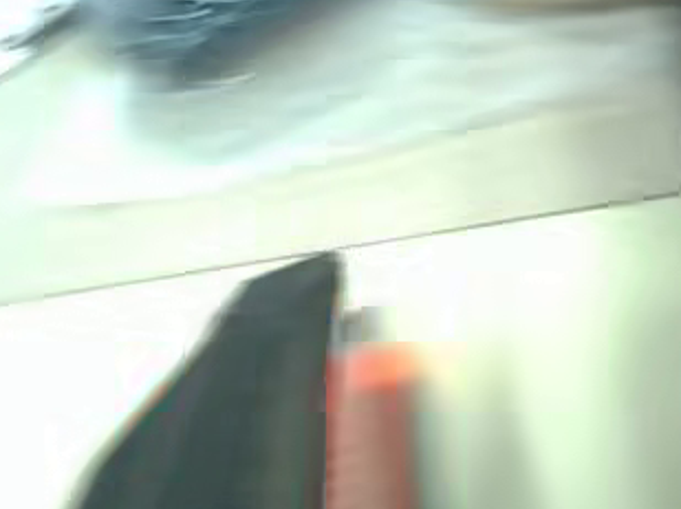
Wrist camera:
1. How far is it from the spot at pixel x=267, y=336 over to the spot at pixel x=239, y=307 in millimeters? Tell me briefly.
About 10 millimetres, straight-line.
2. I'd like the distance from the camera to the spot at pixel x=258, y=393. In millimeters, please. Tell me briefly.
The camera is 72 millimetres from the spot at pixel x=258, y=393.
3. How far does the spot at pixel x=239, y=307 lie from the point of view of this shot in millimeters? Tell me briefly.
Approximately 86 millimetres.
